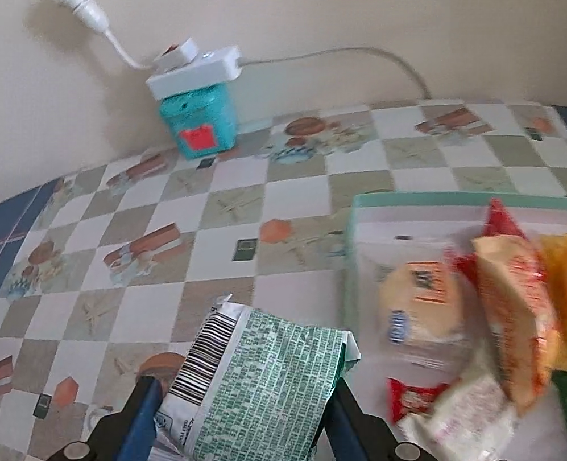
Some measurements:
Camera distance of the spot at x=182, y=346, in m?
0.257m.
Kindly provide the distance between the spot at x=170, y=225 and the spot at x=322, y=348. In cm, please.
29.1cm.
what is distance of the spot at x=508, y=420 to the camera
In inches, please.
6.0in.
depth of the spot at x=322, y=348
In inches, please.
4.3in.
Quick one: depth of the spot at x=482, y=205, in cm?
27.2cm.
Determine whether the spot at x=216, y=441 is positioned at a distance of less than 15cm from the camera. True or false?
True.
